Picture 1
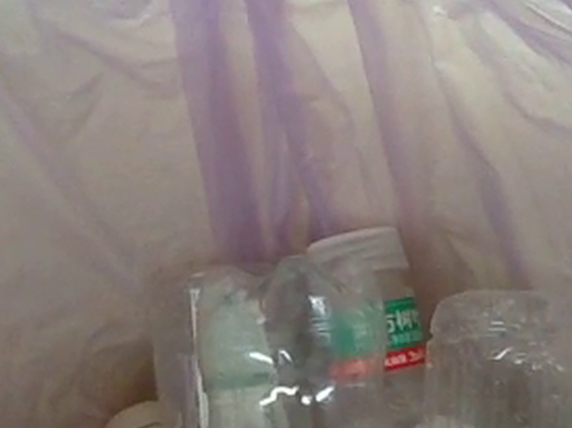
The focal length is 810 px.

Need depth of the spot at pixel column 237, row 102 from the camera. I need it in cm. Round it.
27 centimetres.
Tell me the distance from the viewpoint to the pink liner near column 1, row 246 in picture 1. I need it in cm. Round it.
27 centimetres.
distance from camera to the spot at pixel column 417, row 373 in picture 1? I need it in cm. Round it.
31 centimetres.
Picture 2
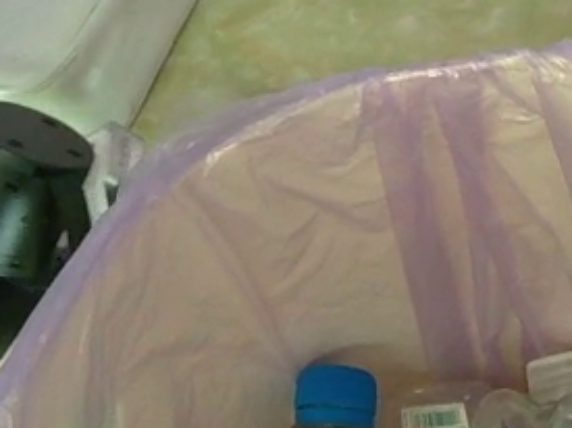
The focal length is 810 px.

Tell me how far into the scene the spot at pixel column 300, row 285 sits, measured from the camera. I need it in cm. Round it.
28 centimetres.
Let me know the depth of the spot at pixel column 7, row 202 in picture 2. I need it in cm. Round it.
32 centimetres.
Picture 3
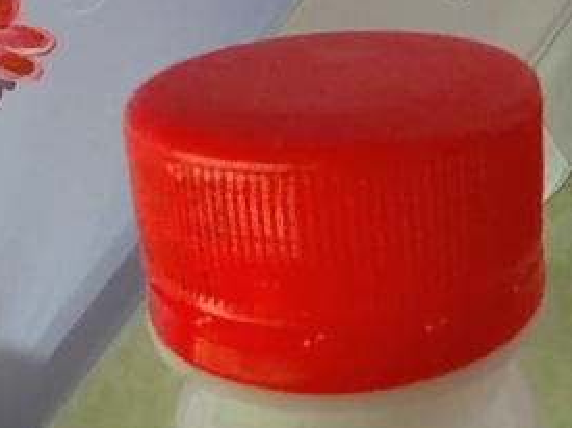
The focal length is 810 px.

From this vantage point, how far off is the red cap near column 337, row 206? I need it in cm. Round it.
6 centimetres.
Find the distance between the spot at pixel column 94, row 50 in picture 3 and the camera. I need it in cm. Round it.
66 centimetres.
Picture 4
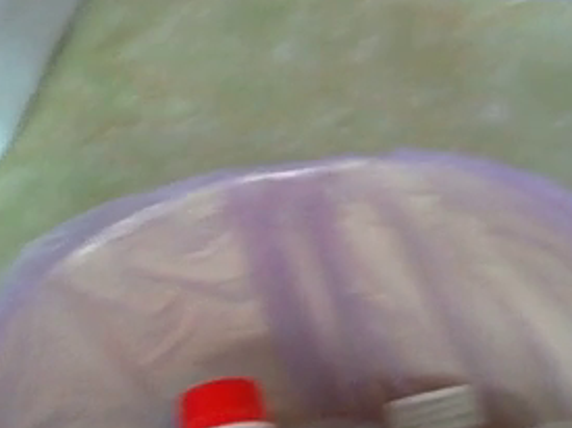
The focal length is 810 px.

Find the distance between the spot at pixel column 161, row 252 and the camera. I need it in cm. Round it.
25 centimetres.
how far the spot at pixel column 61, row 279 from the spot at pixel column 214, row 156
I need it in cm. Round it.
40 centimetres.
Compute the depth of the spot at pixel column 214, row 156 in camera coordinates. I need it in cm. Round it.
63 centimetres.
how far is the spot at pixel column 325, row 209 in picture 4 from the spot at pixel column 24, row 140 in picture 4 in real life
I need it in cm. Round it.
51 centimetres.
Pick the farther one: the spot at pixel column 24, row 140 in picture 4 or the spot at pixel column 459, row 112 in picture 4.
The spot at pixel column 24, row 140 in picture 4.
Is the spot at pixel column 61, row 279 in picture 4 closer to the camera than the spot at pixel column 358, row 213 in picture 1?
Yep.
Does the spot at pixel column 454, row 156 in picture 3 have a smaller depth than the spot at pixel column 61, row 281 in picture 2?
Yep.
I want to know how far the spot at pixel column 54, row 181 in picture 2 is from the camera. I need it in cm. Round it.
34 centimetres.
